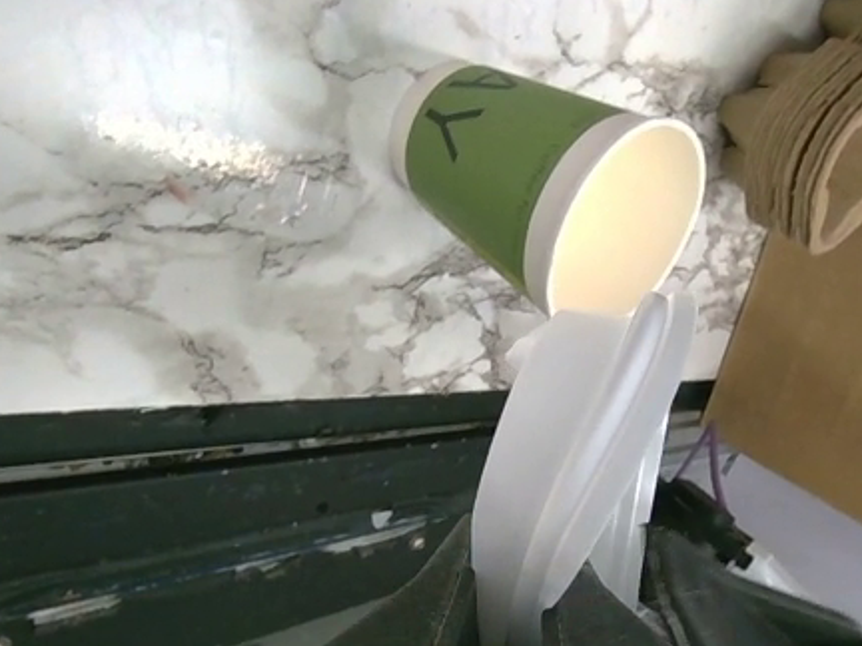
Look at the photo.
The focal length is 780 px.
Suppose you drive the end effector forward by 28 centimeters. Would you still come up short of the green-banded paper cup seen at (573, 190)? Answer in JSON.
Answer: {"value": false}
so is the green-banded paper cup seen at (573, 190) left of the tool tip or what
Answer in JSON.
Answer: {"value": false}
